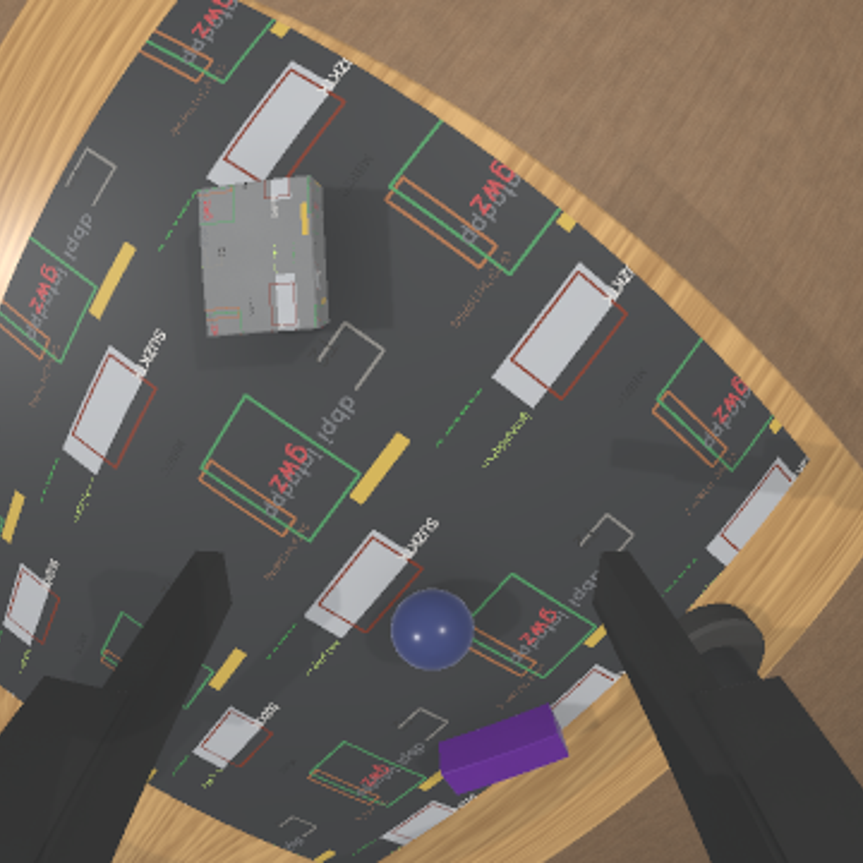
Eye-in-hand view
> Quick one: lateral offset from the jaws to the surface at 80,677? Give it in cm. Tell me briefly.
23.3 centimetres to the left, approximately.
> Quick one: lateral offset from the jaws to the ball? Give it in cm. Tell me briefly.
1.0 centimetres to the right, approximately.
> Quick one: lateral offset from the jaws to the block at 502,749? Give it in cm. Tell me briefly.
5.6 centimetres to the right, approximately.
